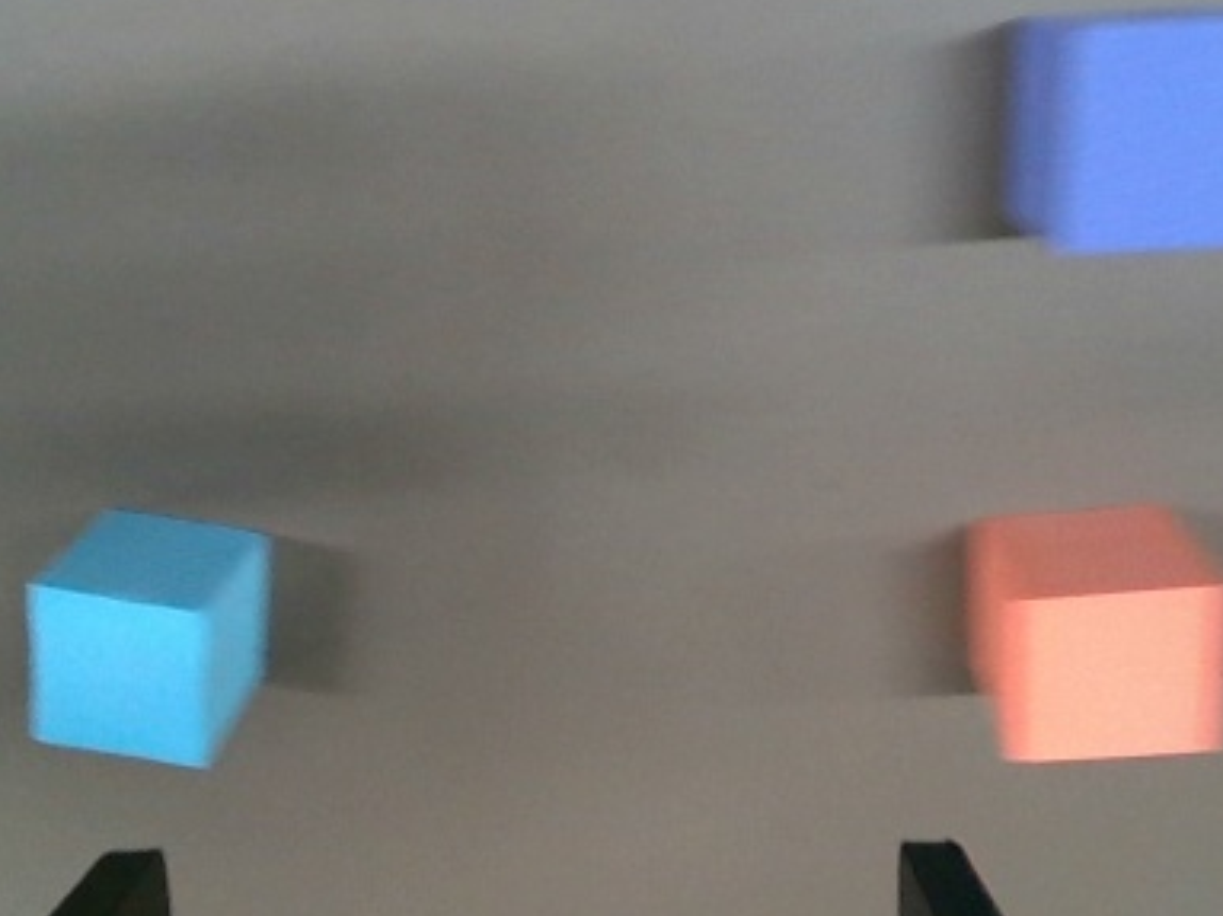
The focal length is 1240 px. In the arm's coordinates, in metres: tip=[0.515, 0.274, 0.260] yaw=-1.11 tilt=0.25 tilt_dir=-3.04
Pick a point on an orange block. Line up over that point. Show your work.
Orange block: at (1106, 633)
Going straight down, the gripper lands at: (647, 321)
Offset right in the image ≈ 0.144 m
Offset up in the image ≈ -0.083 m
Image right, in the arm's axes = (cos(yaw), sin(yaw)) = (cos(-1.11), sin(-1.11)) = (0.445, -0.896)
Image up, in the arm's axes = (-sin(yaw), cos(yaw)) = (0.896, 0.445)
Move = offset right · image right + offset up · image up = 0.144 · (0.445, -0.896) + (-0.083) · (0.896, 0.445) = (-0.010, -0.166) m
New position = tip + move = (0.515, 0.274) + (-0.010, -0.166) = (0.505, 0.108) m
Distance to move = √((-0.010)² + (-0.166)²) = 0.166 m
Lined up before moving (within 0.02 m)? 0.166 ≥ 0.02, so no
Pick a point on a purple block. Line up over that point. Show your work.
Purple block: at (1167, 129)
Going straight down, the gripper lands at: (647, 321)
Offset right in the image ≈ 0.142 m
Offset up in the image ≈ 0.069 m
Image right, in the arm's axes = (cos(yaw), sin(yaw)) = (cos(-1.11), sin(-1.11)) = (0.445, -0.896)
Image up, in the arm's axes = (-sin(yaw), cos(yaw)) = (0.896, 0.445)
Move = offset right · image right + offset up · image up = 0.142 · (0.445, -0.896) + 0.069 · (0.896, 0.445) = (0.125, -0.097) m
New position = tip + move = (0.515, 0.274) + (0.125, -0.097) = (0.640, 0.177) m
Distance to move = √(0.125² + (-0.097)²) = 0.158 m
Lined up before moving (within 0.02 m)? 0.158 ≥ 0.02, so no
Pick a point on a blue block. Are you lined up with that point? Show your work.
Blue block: at (151, 639)
Going straight down, the gripper lands at: (647, 321)
Offset right in the image ≈ -0.158 m
Offset up in the image ≈ -0.090 m
Image right, in the arm's axes = (cos(yaw), sin(yaw)) = (cos(-1.11), sin(-1.11)) = (0.445, -0.896)
Image up, in the arm's axes = (-sin(yaw), cos(yaw)) = (0.896, 0.445)
Move = offset right · image right + offset up · image up = -0.158 · (0.445, -0.896) + (-0.090) · (0.896, 0.445) = (-0.151, 0.102) m
New position = tip + move = (0.515, 0.274) + (-0.151, 0.102) = (0.364, 0.376) m
Distance to move = √((-0.151)² + 0.102²) = 0.182 m
Lined up (within 0.02 m)? 0.182 ≥ 0.02, so no
